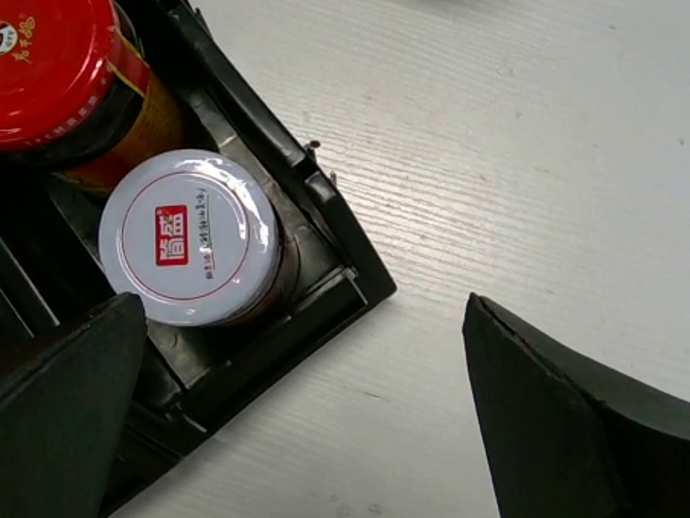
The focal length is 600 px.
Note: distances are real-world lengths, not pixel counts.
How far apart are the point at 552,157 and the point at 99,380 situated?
249 mm

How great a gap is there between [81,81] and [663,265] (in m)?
0.269

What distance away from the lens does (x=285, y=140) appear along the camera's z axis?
223 mm

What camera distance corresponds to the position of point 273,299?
250 mm

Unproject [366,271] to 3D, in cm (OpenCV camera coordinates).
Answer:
(0.9, 0.5, 24.9)

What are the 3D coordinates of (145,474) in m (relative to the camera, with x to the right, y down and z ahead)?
(-0.084, 0.090, 0.249)

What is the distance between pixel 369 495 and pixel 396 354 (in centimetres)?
6.7

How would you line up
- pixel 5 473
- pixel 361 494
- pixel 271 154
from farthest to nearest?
pixel 361 494, pixel 271 154, pixel 5 473

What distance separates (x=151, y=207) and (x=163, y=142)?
0.148 feet

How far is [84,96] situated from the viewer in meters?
0.168

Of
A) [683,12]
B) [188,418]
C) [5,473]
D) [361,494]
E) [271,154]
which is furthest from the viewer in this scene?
[683,12]

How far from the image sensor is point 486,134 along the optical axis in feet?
0.994

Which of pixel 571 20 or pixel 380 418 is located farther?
pixel 571 20

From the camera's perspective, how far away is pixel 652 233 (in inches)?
11.63

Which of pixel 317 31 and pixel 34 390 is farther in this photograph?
pixel 317 31

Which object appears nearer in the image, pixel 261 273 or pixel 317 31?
pixel 261 273

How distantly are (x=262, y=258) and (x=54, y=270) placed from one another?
0.114 m

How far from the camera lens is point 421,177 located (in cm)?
30.1

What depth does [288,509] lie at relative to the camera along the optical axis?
28.3 cm

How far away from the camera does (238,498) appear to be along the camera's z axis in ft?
0.934

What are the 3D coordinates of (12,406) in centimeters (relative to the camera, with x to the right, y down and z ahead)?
(-5.0, 2.2, 8.7)

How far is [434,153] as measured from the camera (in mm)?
303

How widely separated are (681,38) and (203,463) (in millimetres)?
322
